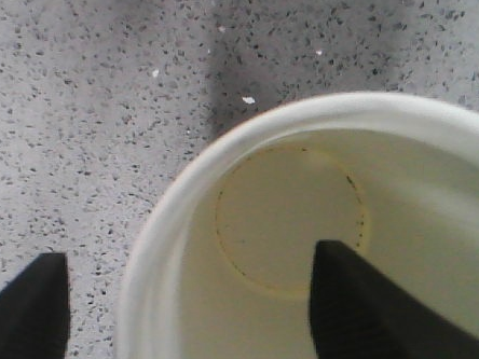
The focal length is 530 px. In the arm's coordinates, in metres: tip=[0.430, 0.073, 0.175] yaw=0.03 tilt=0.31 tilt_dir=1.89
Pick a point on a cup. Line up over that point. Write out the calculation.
Cup: at (423, 183)
Spot straight below the gripper: (193, 260)
Gap right in the picture: about 0.062 m
Gap up in the picture: about 0.019 m
Picture right, in the arm's axes = (cos(yaw), sin(yaw)) = (cos(0.03), sin(0.03)) = (1.000, 0.030)
Picture up, in the arm's axes = (-sin(yaw), cos(yaw)) = (-0.030, 1.000)
Move = gap right * picture right + gap up * picture up = 0.062 * (1.000, 0.030) + 0.019 * (-0.030, 1.000) = (0.061, 0.021) m
Target = tip + move = (0.430, 0.073) + (0.061, 0.021) = (0.491, 0.094) m
Length of the move = sqrt(0.061^2 + 0.021^2) = 0.065 m
Lined up before moving (within 0.02 m)? 0.065 >= 0.02, so no
